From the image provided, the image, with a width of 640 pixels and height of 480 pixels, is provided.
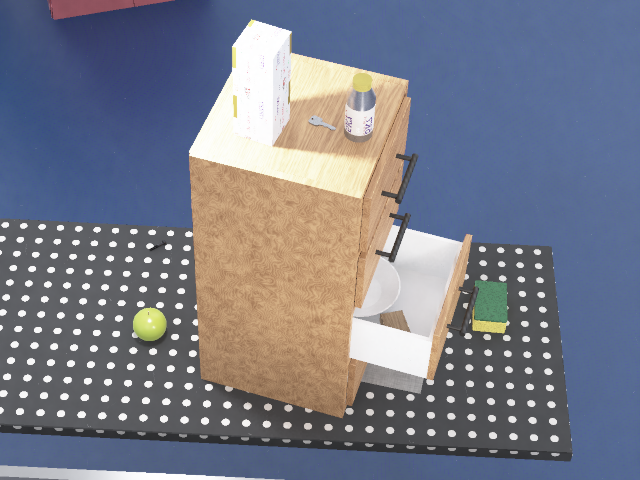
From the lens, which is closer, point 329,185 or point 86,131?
point 329,185

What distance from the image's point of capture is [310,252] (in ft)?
7.169

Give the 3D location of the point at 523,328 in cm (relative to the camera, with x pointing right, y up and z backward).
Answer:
(40.2, -17.5, -266.0)

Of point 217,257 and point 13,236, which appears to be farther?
point 13,236

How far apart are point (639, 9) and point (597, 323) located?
1.354m

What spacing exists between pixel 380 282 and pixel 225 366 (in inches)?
12.88

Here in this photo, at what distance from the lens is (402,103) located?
2.224m

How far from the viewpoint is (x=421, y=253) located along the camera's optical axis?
2492mm

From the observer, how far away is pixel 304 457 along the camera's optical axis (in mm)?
3263

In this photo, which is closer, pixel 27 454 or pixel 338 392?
pixel 338 392

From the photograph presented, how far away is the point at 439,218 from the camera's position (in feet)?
12.454

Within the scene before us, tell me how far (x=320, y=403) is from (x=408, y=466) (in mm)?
831

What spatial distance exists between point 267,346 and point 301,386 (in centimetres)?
11.5

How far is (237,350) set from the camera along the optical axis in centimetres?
244.9

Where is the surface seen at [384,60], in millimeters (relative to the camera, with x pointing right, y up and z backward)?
(203, 564, -4232)

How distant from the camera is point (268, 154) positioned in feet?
6.929

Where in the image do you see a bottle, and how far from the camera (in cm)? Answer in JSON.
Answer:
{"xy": [360, 109], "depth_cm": 208.3}

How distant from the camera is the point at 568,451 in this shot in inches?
97.44
